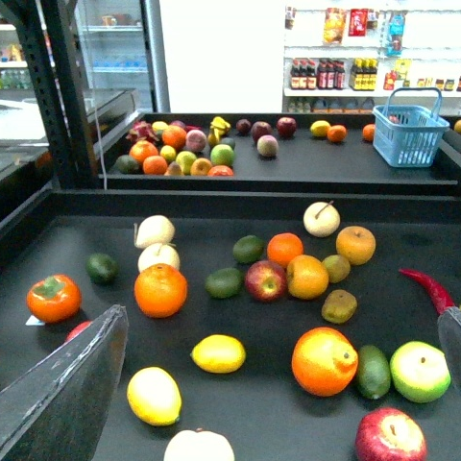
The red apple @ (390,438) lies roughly 42 cm from the fingertips.
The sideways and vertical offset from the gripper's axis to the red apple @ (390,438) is 15 cm right and 35 cm down.
